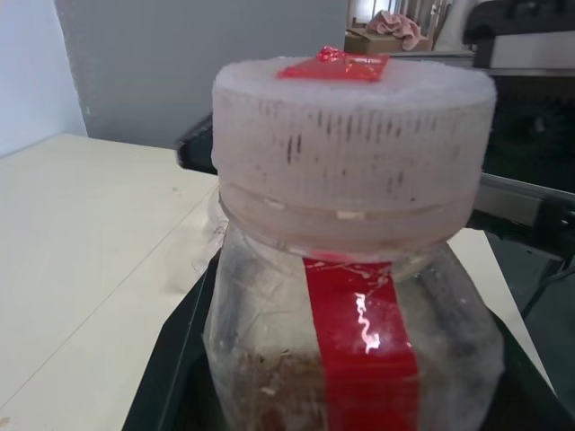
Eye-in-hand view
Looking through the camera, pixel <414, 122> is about 0.064m away.
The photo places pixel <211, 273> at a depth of 0.073m.
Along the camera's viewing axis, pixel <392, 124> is 0.064m out.
